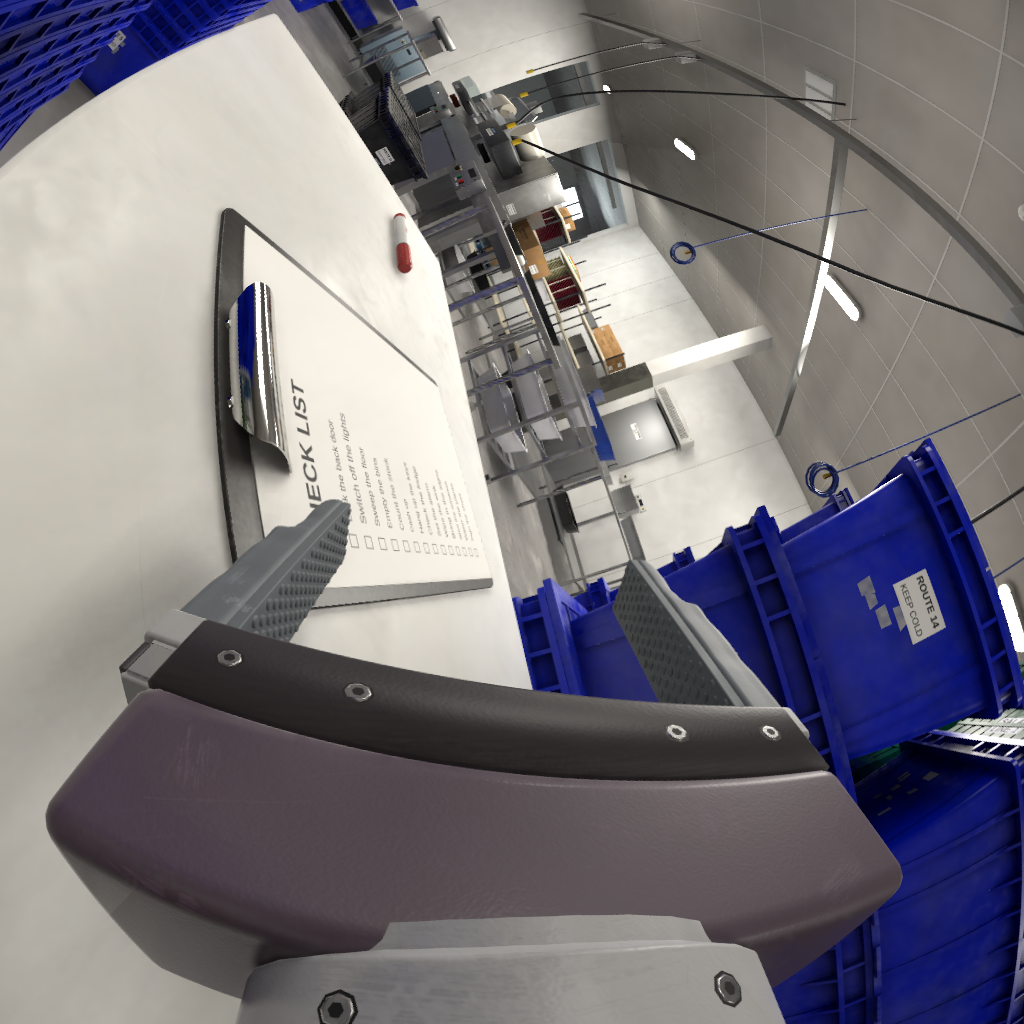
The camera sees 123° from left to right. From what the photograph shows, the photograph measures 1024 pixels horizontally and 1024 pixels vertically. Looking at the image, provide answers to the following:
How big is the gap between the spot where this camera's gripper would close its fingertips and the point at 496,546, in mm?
344

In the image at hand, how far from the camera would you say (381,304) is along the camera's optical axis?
0.415 m

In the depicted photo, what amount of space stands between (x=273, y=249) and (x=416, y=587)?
23.5cm

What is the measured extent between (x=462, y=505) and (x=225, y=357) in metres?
0.285

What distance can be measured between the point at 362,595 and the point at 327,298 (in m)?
0.209

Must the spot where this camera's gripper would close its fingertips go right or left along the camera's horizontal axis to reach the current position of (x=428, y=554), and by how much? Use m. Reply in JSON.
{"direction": "left", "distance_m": 0.049}

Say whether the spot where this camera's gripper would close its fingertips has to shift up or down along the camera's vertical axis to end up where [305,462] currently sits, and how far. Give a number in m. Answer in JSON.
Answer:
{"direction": "up", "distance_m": 0.043}

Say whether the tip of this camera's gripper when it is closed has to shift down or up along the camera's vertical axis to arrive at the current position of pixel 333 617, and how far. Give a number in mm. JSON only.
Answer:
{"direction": "down", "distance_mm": 31}

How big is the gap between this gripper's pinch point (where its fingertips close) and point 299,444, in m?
0.116

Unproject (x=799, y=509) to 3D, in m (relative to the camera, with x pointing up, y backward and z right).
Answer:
(0.037, -6.140, 4.231)

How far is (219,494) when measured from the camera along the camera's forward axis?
163 millimetres

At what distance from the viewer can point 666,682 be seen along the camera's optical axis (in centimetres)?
13.3

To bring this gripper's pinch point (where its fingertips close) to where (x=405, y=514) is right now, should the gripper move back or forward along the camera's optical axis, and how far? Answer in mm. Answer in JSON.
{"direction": "forward", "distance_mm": 133}

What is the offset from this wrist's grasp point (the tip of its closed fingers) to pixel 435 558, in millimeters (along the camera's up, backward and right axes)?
(-15, -157, -46)

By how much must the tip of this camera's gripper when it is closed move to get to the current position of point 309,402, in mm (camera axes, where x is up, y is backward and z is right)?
(79, -56, -101)

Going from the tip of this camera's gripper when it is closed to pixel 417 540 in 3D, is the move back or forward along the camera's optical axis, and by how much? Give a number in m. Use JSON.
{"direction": "forward", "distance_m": 0.138}

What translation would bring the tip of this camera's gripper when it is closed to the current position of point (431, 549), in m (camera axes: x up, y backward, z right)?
(-0.008, -0.156, -0.049)

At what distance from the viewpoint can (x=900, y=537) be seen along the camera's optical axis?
1.696 feet

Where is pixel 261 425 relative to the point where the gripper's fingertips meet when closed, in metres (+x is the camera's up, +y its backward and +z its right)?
(0.055, 0.006, -0.095)

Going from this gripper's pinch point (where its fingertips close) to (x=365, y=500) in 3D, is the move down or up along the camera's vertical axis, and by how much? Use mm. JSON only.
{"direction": "up", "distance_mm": 25}
